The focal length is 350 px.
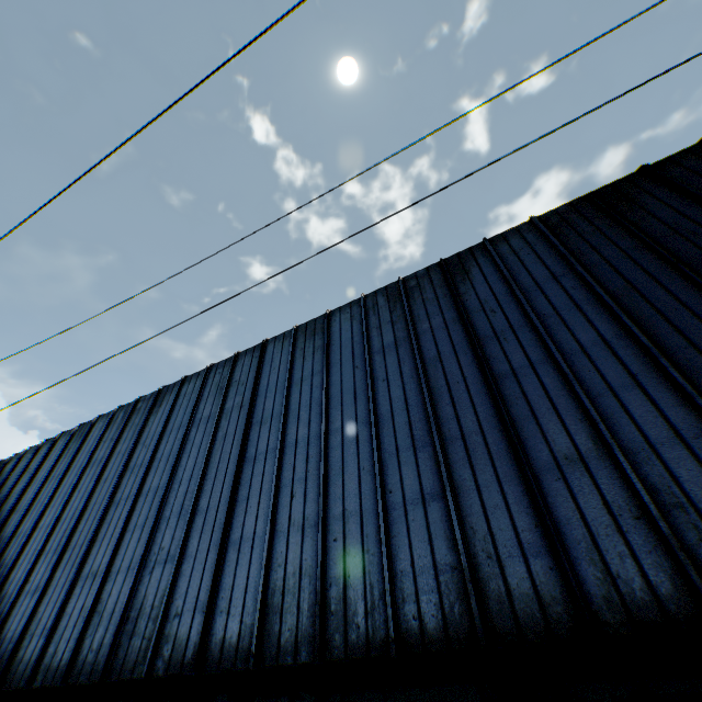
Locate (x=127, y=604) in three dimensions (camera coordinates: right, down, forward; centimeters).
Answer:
(-567, 645, 892)

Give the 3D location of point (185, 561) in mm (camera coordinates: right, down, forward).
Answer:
(-4203, 5349, 8938)

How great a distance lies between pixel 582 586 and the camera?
5090 millimetres

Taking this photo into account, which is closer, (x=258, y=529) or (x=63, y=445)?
(x=258, y=529)

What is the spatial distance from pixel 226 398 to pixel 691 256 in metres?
13.3

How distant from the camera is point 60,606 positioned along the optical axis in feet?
32.7

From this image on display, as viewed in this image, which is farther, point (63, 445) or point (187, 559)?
point (63, 445)

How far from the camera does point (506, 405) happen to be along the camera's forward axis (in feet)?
24.1

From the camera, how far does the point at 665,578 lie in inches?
187

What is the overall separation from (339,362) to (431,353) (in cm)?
296

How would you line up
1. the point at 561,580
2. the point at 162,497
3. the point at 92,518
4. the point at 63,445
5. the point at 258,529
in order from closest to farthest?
the point at 561,580
the point at 258,529
the point at 162,497
the point at 92,518
the point at 63,445

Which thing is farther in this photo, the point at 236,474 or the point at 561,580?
the point at 236,474

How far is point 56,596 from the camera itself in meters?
10.5

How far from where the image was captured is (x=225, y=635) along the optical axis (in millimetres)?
7230

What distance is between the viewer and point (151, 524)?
33.6 feet

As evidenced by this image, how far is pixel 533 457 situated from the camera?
647cm

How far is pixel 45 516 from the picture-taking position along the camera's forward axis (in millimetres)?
13711

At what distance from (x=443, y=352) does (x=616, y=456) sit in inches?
165

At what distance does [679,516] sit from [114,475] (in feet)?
52.2

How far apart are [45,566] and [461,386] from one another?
48.1 ft

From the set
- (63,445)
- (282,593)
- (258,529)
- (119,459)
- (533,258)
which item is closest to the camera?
(282,593)

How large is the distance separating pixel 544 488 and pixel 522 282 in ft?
17.6

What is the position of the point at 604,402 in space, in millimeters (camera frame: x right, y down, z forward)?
(4680, 940, 6469)
